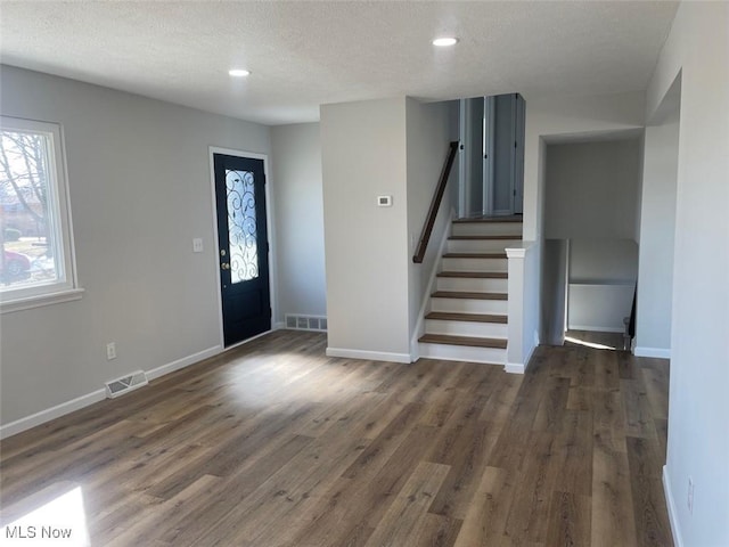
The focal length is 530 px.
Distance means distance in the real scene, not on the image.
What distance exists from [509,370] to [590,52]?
2557mm

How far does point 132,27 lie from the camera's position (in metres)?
2.74

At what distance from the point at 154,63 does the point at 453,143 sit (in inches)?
141

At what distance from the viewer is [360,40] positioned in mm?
3010

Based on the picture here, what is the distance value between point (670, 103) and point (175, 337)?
4.32 metres

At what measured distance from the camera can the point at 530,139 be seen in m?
5.01

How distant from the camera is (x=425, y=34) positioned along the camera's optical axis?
9.64 ft

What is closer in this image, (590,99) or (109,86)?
(109,86)

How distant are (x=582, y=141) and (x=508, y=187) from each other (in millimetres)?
1975

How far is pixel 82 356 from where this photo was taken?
392 centimetres

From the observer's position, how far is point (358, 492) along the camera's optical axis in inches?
106

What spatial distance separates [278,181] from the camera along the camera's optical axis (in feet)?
20.1

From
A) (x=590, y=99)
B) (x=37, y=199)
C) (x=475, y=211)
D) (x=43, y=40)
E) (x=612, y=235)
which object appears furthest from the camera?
(x=475, y=211)

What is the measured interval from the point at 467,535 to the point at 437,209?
3.58 metres

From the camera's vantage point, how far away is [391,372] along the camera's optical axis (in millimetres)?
4664

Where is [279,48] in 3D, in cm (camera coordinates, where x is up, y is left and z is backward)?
(134, 50, -313)

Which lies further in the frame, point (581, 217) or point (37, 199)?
point (581, 217)

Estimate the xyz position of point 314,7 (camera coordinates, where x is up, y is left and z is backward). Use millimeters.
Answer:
(1261, 235, -2502)

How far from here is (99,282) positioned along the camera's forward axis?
405 cm

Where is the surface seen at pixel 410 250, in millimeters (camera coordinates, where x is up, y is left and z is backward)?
(214, -423, -4844)

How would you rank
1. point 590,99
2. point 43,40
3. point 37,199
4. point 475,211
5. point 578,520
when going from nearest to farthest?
point 578,520 < point 43,40 < point 37,199 < point 590,99 < point 475,211

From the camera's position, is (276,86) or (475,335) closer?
(276,86)

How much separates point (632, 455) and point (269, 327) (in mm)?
4200
